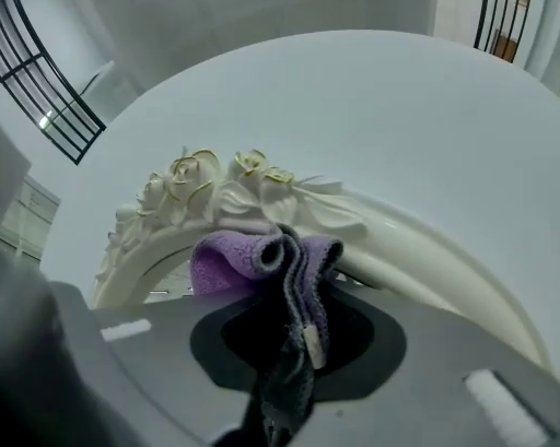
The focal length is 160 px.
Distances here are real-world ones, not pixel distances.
The straight-line distance between point x=207, y=269 and point x=166, y=219 is 73 mm.
In camera coordinates, point x=166, y=219 has a depth of 144 mm.
Comparing point x=150, y=219 and point x=251, y=201, the more distant object is point x=150, y=219.
In camera coordinates, point x=238, y=157 has a depth of 119 mm.
Point x=288, y=260 appears at a camera distance of 102 mm.
The 3D distance between point x=238, y=157 and point x=150, y=219 comes to 113 mm.
The camera sees point x=375, y=191 at a depth of 100 mm.
In camera coordinates, point x=207, y=269 has a depth of 113 mm.
